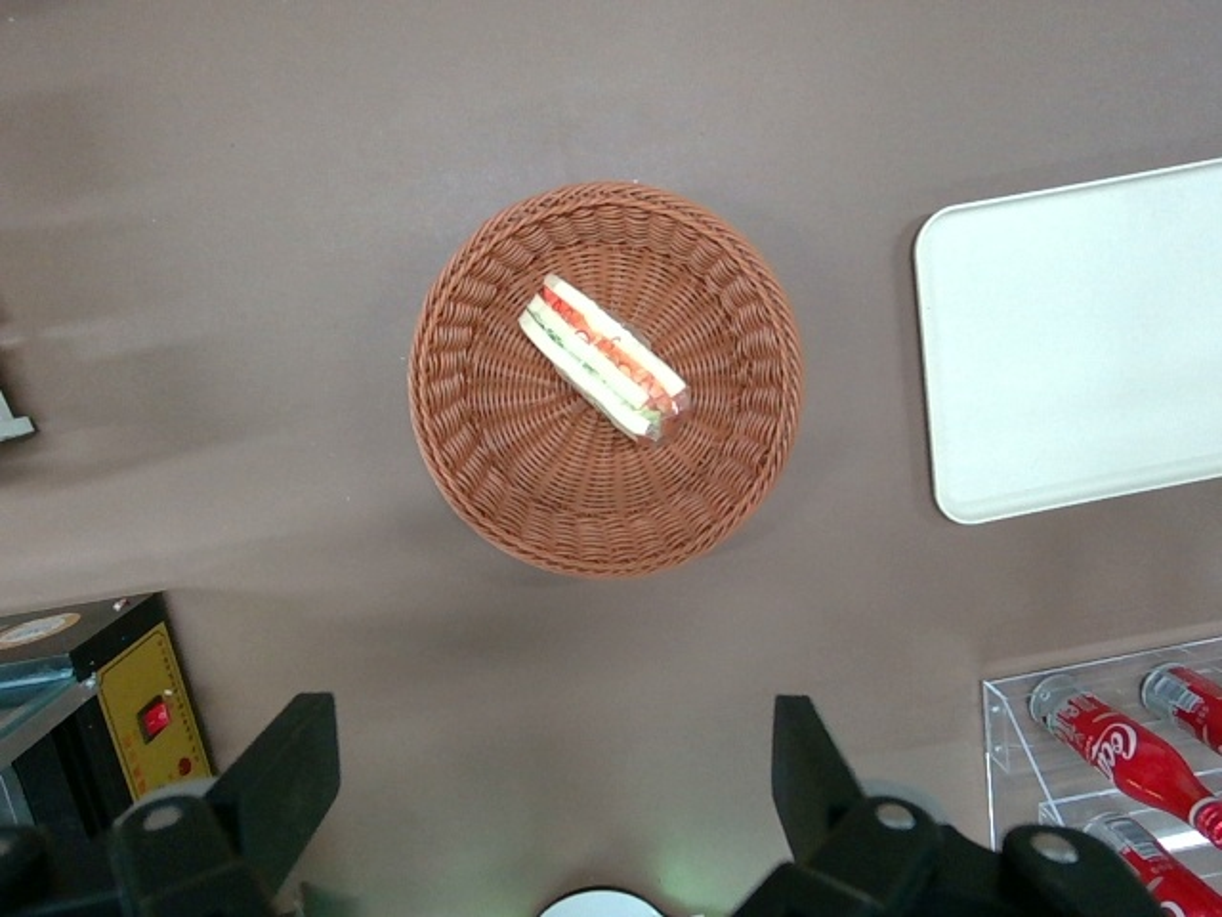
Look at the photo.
Prompt: Planning a pinch grasp: is the sandwich narrower than the 90 mm finger gap?
Response: Yes.

Prompt: Confirm or deny: the round reddish-brown wicker basket is wider than 600 mm.
Response: No.

Prompt: The sandwich or the cream tray, which one's closer? Reply in plain English.
Response: The nearer one is the sandwich.

Prompt: What depth would a depth sensor at the camera report for the round reddish-brown wicker basket in mm? Reply in plain English.
Response: The round reddish-brown wicker basket sits about 597 mm away.

